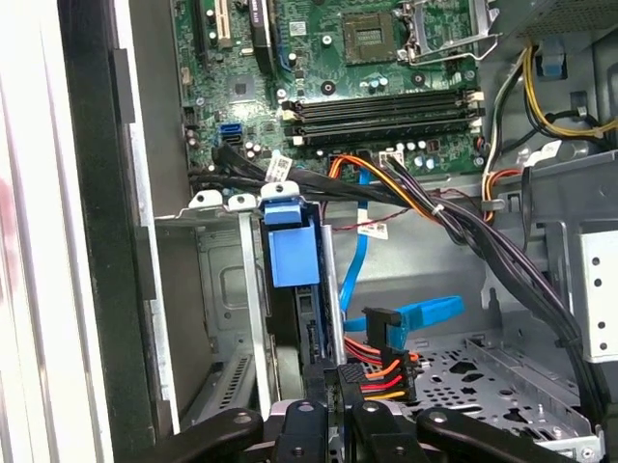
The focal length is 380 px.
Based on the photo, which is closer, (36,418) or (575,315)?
(575,315)

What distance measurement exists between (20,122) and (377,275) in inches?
13.25

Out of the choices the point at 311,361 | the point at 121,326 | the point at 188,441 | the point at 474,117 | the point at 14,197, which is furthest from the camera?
the point at 14,197

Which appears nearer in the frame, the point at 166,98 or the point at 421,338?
the point at 166,98

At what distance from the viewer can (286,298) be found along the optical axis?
180mm

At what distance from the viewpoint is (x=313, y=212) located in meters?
0.186

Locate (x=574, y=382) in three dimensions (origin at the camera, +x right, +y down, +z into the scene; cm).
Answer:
(17.2, 9.4, 24.3)

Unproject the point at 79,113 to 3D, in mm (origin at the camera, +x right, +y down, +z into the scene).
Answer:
(-93, -50, 156)

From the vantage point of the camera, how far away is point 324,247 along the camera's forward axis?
18.6cm

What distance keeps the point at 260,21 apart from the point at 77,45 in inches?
4.83

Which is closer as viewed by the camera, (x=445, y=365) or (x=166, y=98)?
(x=166, y=98)

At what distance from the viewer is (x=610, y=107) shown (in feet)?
1.044

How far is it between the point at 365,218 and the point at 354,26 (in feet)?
0.540

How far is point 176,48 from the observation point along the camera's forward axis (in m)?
0.308

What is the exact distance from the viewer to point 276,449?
0.088 m

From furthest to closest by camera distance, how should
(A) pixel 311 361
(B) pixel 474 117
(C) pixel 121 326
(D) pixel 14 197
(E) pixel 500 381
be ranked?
1. (D) pixel 14 197
2. (B) pixel 474 117
3. (E) pixel 500 381
4. (A) pixel 311 361
5. (C) pixel 121 326

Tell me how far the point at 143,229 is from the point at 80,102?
0.057m

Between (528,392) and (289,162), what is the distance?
0.203m

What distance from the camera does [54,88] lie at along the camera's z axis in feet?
1.075

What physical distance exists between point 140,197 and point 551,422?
23.6 centimetres

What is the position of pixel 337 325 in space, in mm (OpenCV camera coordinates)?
(15, 44, 187)

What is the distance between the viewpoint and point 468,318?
0.337m

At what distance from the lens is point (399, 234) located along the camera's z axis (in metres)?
0.335
